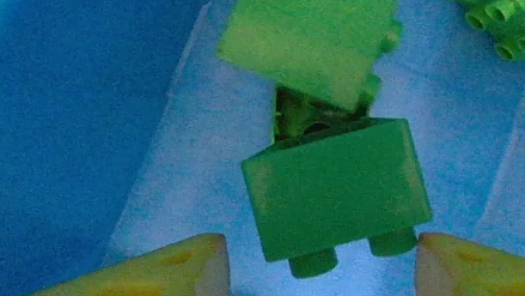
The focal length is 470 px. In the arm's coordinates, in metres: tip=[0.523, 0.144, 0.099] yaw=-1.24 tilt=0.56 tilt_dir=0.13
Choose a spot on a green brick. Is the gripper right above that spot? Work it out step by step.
Green brick: pixel (335, 192)
Going straight down, the gripper lands at: (322, 256)
Gap right in the image: about 0.002 m
Gap up in the image: about 0.013 m
Image right, in the arm's axes = (cos(yaw), sin(yaw)) = (cos(-1.24), sin(-1.24)) = (0.325, -0.946)
Image up, in the arm's axes = (-sin(yaw), cos(yaw)) = (0.946, 0.325)
Move = gap right * image right + gap up * image up = 0.002 * (0.325, -0.946) + 0.013 * (0.946, 0.325) = (0.013, 0.002) m
New position = tip + move = (0.523, 0.144) + (0.013, 0.002) = (0.536, 0.146) m
Length of the move = sqrt(0.013^2 + 0.002^2) = 0.013 m
Lined up (within 0.02 m)? 0.013 < 0.02, so yes
